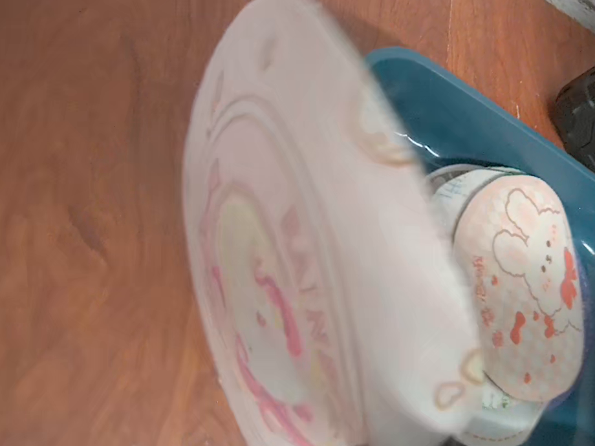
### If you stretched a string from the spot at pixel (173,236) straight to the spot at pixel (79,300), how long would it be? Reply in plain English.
The spot at pixel (173,236) and the spot at pixel (79,300) sit about 2.2 in from each other.

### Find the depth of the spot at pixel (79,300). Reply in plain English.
The distance between the camera and the spot at pixel (79,300) comes out to 11.1 in.

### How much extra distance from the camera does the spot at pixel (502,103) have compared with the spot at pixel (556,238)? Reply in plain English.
The depth of the spot at pixel (502,103) exceeds that of the spot at pixel (556,238) by 2.5 in.

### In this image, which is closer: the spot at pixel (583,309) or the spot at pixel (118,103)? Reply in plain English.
Between the spot at pixel (118,103) and the spot at pixel (583,309), the nearer to the camera turns out to be the spot at pixel (118,103).

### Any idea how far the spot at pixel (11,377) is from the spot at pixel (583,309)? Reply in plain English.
Measured in 3D, the distance from the spot at pixel (11,377) to the spot at pixel (583,309) is 16.1 in.

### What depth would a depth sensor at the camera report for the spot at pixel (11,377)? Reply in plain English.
The camera is separated from the spot at pixel (11,377) by 10.5 in.

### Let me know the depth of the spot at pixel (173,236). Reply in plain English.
The distance from the camera to the spot at pixel (173,236) is 11.8 in.

